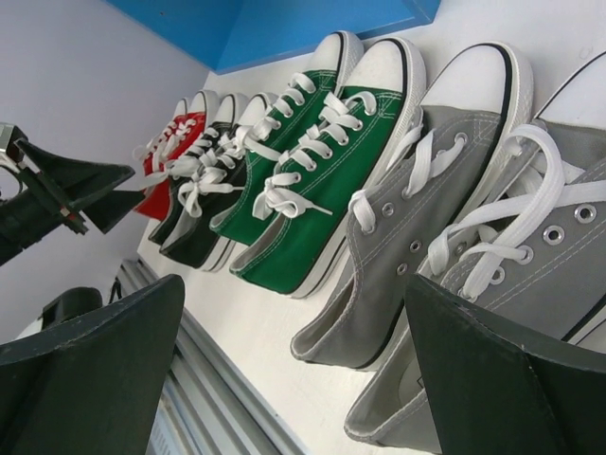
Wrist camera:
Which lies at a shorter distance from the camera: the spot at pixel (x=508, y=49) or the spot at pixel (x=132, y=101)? The spot at pixel (x=508, y=49) sits closer.
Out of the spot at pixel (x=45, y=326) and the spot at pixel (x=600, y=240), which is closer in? That would be the spot at pixel (x=600, y=240).
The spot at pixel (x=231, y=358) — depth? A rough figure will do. 43 centimetres or so.
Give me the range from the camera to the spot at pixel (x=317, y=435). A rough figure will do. Depth: 30 centimetres.
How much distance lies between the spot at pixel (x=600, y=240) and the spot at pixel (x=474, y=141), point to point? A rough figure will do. Around 9 centimetres, point to point.
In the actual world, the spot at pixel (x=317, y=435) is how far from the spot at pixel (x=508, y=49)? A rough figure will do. roughly 32 centimetres
